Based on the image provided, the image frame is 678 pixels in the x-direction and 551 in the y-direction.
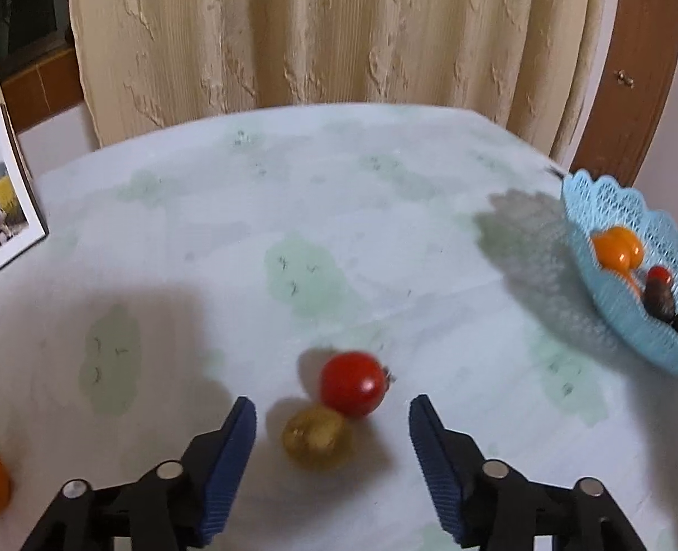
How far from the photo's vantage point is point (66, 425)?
0.121 m

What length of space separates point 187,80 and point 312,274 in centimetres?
45.0

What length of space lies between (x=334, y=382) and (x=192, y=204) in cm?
19.4

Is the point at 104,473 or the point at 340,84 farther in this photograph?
the point at 340,84

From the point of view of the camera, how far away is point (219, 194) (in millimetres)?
262

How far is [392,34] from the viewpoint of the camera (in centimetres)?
49.0

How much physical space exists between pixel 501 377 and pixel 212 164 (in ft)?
0.962

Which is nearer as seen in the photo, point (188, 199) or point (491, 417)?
point (491, 417)

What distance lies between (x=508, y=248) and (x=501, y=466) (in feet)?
0.649

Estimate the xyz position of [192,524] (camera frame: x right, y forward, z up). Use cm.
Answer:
(-3.2, 5.5, -5.3)

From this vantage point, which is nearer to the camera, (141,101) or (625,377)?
(625,377)

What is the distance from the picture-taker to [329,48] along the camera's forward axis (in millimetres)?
557

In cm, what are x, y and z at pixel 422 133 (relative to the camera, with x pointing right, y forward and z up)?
(10.0, 38.0, 17.2)

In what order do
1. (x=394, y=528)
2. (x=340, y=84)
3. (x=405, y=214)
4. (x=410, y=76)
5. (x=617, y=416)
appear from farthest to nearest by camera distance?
(x=410, y=76)
(x=340, y=84)
(x=405, y=214)
(x=617, y=416)
(x=394, y=528)

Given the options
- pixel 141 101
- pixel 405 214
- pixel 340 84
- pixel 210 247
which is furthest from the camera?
pixel 340 84

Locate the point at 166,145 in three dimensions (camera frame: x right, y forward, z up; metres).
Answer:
(-0.182, 0.316, 0.143)

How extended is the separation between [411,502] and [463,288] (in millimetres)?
130

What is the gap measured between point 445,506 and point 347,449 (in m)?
0.052

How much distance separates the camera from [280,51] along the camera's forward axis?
46.9 centimetres

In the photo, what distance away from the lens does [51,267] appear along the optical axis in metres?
0.201

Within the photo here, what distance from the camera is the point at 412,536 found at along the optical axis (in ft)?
0.339

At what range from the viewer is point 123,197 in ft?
0.868

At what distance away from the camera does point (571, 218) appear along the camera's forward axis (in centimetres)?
17.7
